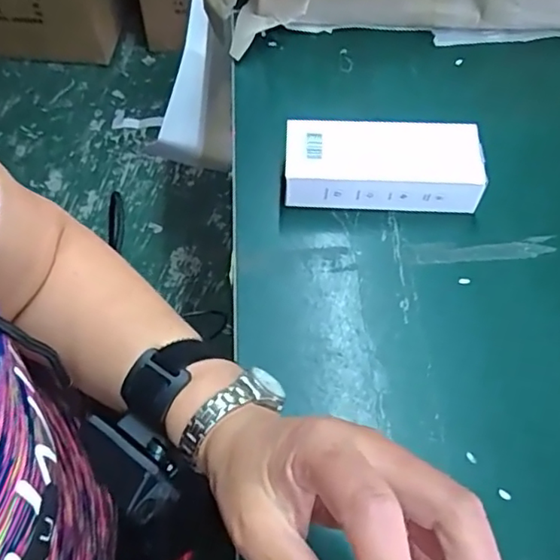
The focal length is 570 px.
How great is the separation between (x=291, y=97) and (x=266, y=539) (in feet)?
1.466

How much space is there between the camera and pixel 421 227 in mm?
489

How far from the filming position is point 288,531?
231mm

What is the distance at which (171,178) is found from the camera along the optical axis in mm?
1504

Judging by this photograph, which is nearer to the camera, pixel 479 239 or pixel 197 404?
pixel 197 404

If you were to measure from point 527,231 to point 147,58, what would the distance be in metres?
1.565

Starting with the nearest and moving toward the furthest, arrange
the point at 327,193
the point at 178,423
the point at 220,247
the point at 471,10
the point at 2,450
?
the point at 2,450
the point at 178,423
the point at 327,193
the point at 471,10
the point at 220,247

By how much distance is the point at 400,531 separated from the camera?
0.630 ft

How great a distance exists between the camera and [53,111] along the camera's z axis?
1652mm

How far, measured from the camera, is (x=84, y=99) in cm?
164.8

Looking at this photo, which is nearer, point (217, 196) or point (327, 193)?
point (327, 193)

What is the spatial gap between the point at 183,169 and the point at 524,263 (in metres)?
1.161

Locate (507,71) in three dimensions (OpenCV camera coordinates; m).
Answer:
(0.235, -0.215, 0.592)

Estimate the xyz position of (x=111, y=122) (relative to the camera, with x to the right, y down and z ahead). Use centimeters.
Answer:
(-47.2, -44.2, 160.9)

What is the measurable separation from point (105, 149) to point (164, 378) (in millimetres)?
1357

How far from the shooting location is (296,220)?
491 millimetres

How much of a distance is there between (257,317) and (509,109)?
33.0 cm

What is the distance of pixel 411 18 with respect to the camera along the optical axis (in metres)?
0.597

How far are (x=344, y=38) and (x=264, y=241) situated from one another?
10.89 inches

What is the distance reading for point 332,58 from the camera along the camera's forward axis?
1.952 feet

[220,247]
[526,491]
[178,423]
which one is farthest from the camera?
[220,247]

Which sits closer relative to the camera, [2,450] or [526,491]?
[2,450]

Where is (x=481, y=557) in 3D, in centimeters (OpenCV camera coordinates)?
(7.0, 9.7, 20.0)
